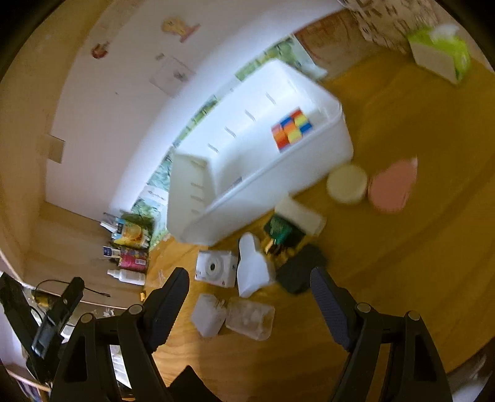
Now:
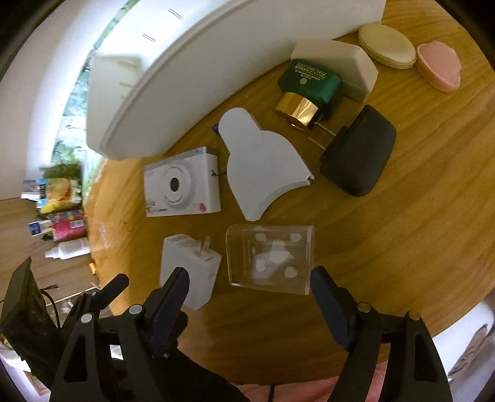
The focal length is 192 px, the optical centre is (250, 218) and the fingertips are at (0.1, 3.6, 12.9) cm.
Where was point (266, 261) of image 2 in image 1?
[249, 320]
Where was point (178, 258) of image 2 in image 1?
[203, 305]
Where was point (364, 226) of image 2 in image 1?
[298, 314]
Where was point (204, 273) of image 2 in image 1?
[215, 317]
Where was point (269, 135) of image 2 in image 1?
[257, 255]
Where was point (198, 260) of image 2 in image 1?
[214, 310]
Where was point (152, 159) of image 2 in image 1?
[204, 247]
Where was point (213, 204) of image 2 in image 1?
[229, 283]
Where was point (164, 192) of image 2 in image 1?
[206, 269]
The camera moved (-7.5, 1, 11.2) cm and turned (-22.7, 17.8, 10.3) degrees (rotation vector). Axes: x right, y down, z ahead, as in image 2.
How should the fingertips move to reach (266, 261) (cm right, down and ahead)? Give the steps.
In image 1: (249, 320)
Lens distortion: significant, but it mostly cancels in the depth
Without the rotation = (249, 320) rotated by (22.7, -17.8, -10.3) degrees = (201, 241)
Parallax in x = 201 - 266 = -65 px
Pixels from centre = 201 - 250 = -49 px
Depth = (focal length · move right - pixels from centre · move ahead) / parallax = (192 · (-7.5) - (-49) · 11.2) / (-65) = (-1440 - (-548.8)) / (-65) = -891.2 / (-65) = 13.7 cm
Right of the camera = (x - centre x) · depth / focal length = (266 - 250) · 13.7 / 192 = 1.1 cm
Down from the camera = (y - centre y) · depth / focal length = (261 - 218) · 13.7 / 192 = 3.1 cm
Offset = (right, down, depth) - fingertips = (1.1, 3.1, 13.7) - (0.1, 3.6, 12.9) = (1.0, -0.5, 0.8) cm
If I closed now, would that point be between the fingertips? maybe
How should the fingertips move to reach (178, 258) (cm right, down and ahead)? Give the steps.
In image 1: (203, 305)
Lens distortion: too large to triangulate
Depth ≈ 15.4 cm
Right of the camera ≈ -6.2 cm
Down from the camera ≈ 3.5 cm
Offset = (right, down, depth) - fingertips = (-6.2, 3.5, 15.4) - (0.1, 3.6, 12.9) = (-6.3, -0.1, 2.5) cm
If I closed now, would that point be between the fingertips? no
